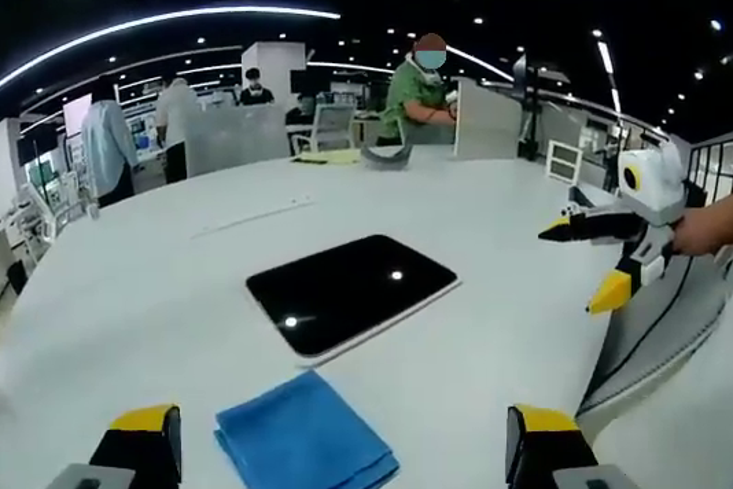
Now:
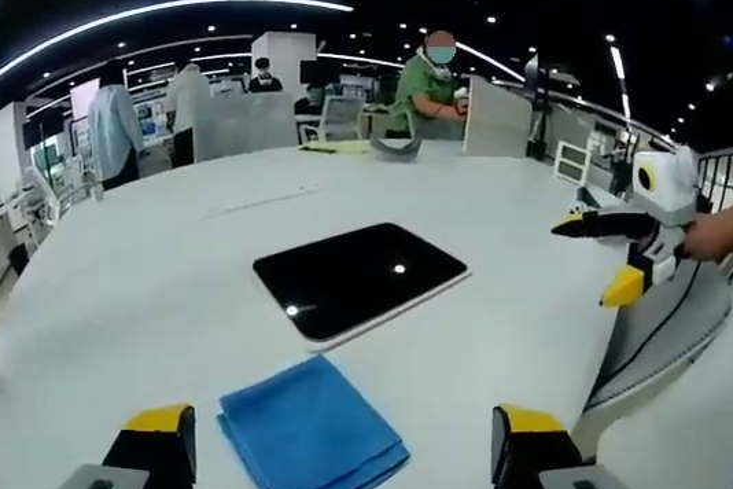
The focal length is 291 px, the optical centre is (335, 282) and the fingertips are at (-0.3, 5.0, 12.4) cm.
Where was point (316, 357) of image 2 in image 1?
[307, 373]
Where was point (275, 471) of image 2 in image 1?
[271, 484]
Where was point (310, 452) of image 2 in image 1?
[303, 466]
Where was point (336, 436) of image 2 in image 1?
[330, 449]
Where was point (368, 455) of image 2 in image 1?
[359, 466]
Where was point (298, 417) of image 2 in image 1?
[291, 432]
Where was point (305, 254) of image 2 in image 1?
[297, 269]
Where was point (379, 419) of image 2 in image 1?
[370, 432]
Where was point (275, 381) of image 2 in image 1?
[268, 397]
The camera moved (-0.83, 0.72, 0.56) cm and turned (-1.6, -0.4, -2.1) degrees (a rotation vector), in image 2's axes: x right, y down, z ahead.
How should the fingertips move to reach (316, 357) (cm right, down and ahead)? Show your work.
Match in image 1: (307, 373)
Lens distortion: small
With the camera's turn undone = (307, 373) rotated by (1.6, 0.4, 2.1) degrees = (306, 363)
Disparity in x = 306 - 316 = -10 px
Pixels from centre = 306 - 335 = -29 px
Depth = (focal length * move right - pixels from centre * move ahead) / disparity = (291 * (-0.83) - (-29) * 0.56) / (-10) = (-241.53 - (-16.24)) / (-10) = -225.29 / (-10) = 22.5 cm
Right of the camera ~ -1.5 cm
Down from the camera ~ 6.0 cm
Offset = (right, down, depth) - fingertips = (-1.5, 6.0, 22.5) - (-0.3, 5.0, 12.4) = (-1.2, 1.0, 10.1) cm
Between the fingers? no
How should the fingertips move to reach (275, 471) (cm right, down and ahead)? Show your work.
Match in image 1: (271, 484)
Lens distortion: too large to triangulate
Depth by eye ~ 14.7 cm
Right of the camera ~ -3.6 cm
Down from the camera ~ 11.5 cm
Offset = (right, down, depth) - fingertips = (-3.6, 11.5, 14.7) - (-0.3, 5.0, 12.4) = (-3.3, 6.5, 2.3) cm
Between the fingers? no
